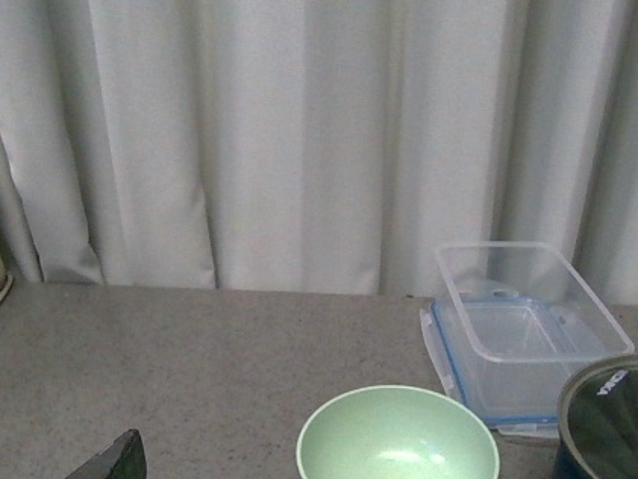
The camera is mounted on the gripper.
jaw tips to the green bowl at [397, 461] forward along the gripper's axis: 10.4in
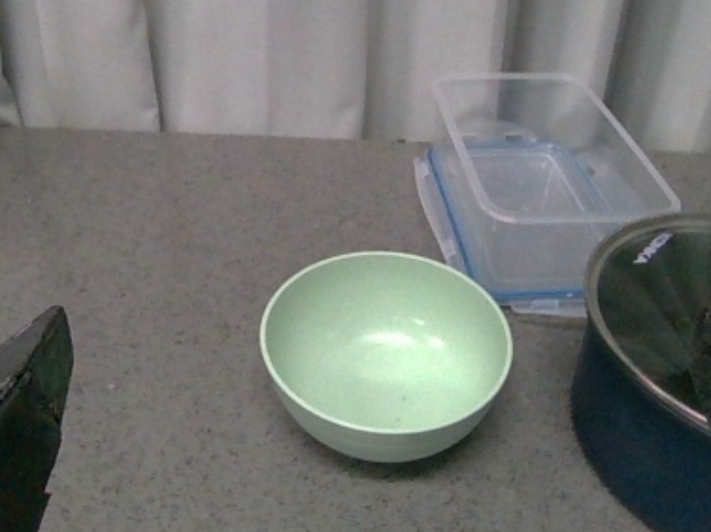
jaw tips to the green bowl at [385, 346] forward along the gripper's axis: 10.4in
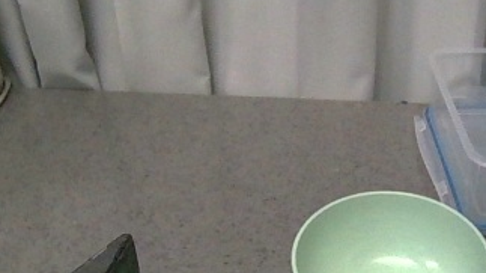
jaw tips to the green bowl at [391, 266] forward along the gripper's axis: 10.4in
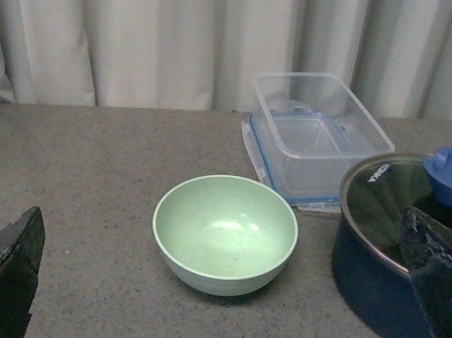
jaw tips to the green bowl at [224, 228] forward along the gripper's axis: 10.4in
